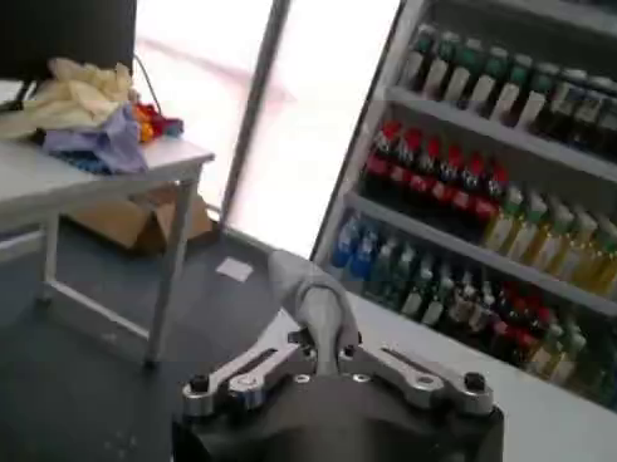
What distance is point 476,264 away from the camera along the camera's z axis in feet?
4.996

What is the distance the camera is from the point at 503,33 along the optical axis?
1.417 meters

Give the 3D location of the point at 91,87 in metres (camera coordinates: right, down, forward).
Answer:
(-0.452, -0.299, 0.850)

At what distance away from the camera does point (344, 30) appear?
185.8cm

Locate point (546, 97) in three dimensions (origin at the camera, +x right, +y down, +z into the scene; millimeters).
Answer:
(682, -384, 1204)

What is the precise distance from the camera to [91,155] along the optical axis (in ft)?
2.574

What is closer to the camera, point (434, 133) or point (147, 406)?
point (147, 406)

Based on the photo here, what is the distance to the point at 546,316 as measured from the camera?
1.309 meters

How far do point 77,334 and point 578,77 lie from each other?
176.2 cm

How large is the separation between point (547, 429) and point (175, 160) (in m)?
0.856

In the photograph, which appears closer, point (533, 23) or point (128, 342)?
point (533, 23)

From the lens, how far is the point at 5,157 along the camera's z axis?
0.703 metres

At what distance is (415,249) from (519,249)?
0.344 metres

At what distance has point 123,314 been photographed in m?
1.573

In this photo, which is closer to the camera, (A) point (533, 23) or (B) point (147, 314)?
(A) point (533, 23)

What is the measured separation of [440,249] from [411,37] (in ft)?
2.420

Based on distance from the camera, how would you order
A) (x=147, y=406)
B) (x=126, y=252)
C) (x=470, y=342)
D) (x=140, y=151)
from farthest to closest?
1. (x=126, y=252)
2. (x=470, y=342)
3. (x=147, y=406)
4. (x=140, y=151)

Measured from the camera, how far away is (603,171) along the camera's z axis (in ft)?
3.821

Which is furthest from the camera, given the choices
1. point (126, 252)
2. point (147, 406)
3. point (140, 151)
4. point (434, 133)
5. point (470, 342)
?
point (126, 252)

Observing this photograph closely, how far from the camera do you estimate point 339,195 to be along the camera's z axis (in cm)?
135.1

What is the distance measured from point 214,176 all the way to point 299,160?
50.5cm

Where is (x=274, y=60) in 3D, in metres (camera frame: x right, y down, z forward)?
(-0.163, -0.812, 1.983)

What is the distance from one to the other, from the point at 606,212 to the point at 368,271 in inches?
34.76
